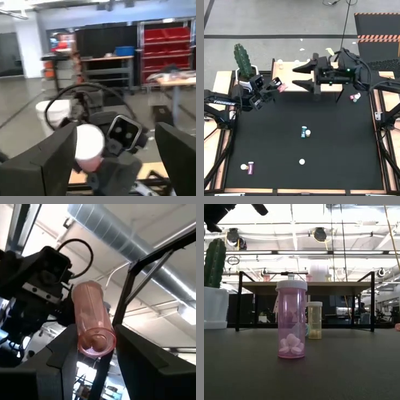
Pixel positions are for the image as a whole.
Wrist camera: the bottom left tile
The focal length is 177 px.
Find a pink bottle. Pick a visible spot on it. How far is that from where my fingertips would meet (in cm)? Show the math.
Where the fingertips would meet: pixel (94, 334), depth ≈ 11.0 cm
Pink bottle: pixel (91, 323), depth ≈ 10.0 cm
Forward = object depth - fingertip depth = 10.0 - 11.0 = -1.0 cm
Right of the fingertips ≈ -0.2 cm
Down from the fingertips ≈ -0.8 cm
Straight-line distance = √(forward² + right² + down²) = √((-1.0)² + (-0.2)² + (-0.8)²) = 1.3 cm
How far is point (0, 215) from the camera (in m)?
2.932
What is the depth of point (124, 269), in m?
2.980
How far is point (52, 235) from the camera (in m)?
2.864
